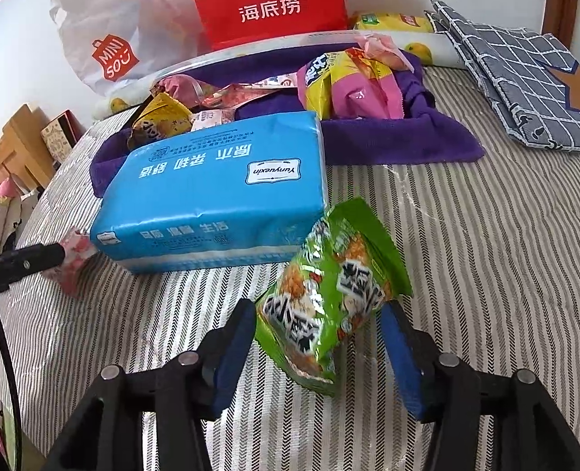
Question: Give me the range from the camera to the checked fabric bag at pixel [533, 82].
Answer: 20.6 cm

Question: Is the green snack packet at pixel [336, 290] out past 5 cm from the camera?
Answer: yep

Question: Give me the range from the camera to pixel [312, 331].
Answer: 10.5 cm

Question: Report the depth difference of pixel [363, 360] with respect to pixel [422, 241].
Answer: -3.1 cm

